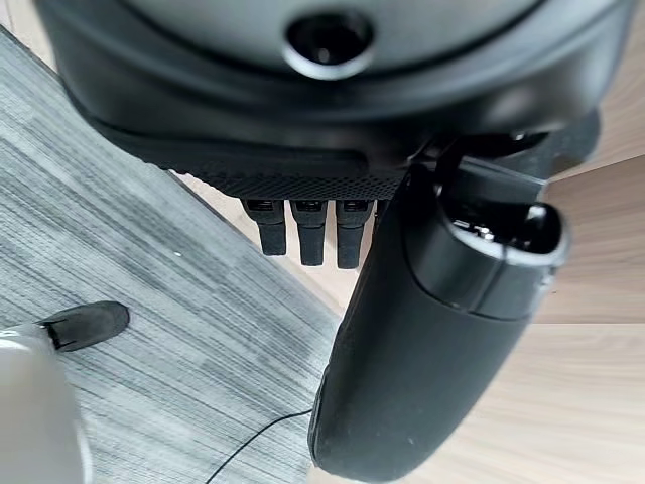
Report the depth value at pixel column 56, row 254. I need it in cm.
51.2 centimetres from the camera.
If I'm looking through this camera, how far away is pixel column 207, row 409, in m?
The camera is 0.635 metres from pixel column 207, row 409.
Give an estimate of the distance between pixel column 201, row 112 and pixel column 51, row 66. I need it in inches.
Around 26.3 inches.
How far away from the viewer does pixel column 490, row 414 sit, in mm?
Close to 456 millimetres.
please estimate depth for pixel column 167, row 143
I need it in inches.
Somewhere near 2.4 inches.
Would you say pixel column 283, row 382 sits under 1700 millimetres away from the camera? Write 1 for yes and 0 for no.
1
